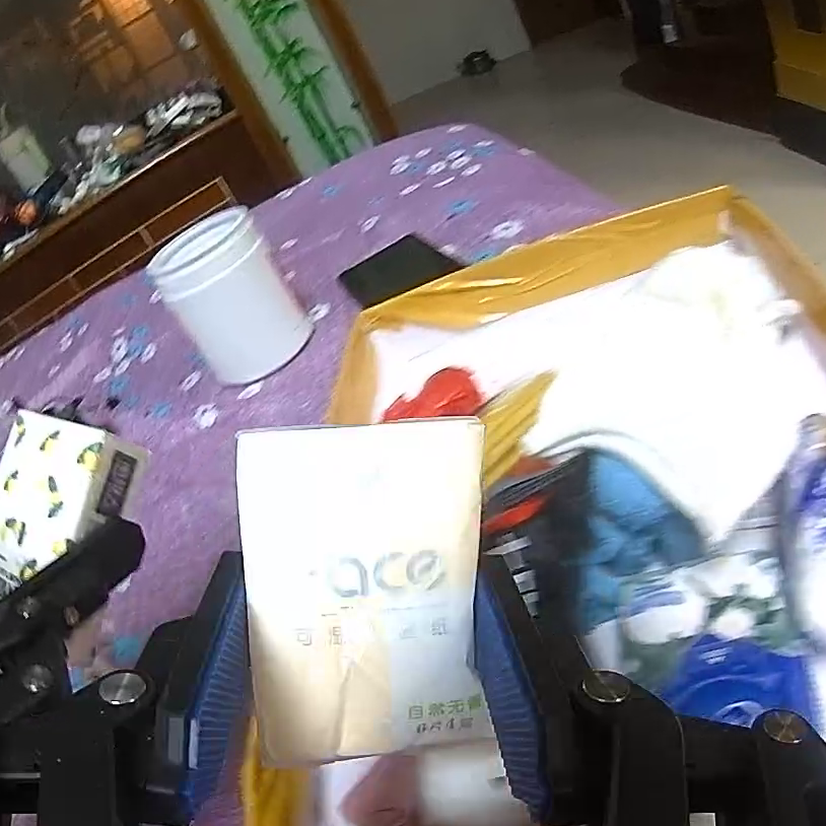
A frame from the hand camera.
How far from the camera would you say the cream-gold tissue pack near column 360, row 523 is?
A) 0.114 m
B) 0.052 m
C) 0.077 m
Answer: A
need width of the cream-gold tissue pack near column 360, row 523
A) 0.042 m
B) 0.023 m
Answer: A
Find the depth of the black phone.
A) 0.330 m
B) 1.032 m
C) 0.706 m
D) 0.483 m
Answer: D
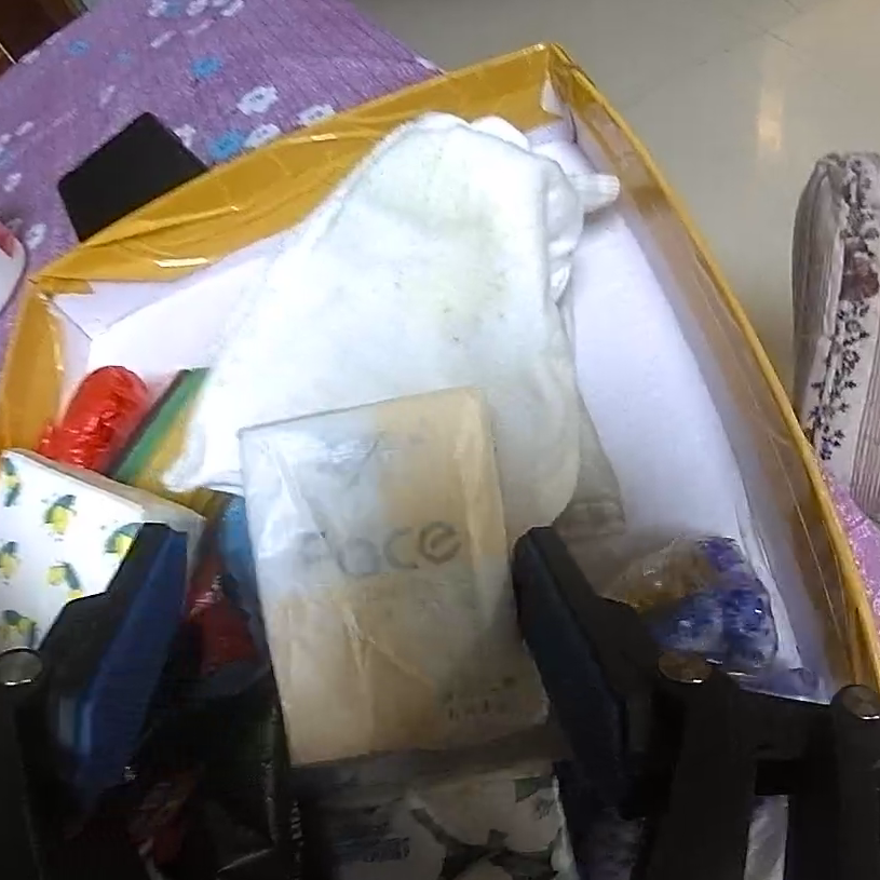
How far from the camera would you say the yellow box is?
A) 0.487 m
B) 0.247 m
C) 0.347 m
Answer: B
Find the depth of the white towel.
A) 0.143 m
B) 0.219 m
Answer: A
